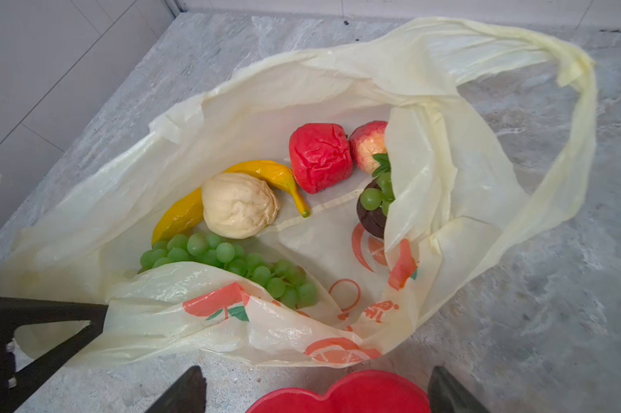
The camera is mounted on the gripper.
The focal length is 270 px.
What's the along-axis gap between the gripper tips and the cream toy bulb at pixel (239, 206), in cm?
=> ~19.0 centimetres
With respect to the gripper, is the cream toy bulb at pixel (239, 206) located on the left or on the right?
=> left
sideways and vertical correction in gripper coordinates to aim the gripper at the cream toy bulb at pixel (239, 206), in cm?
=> left 8.2 centimetres and down 2.1 centimetres
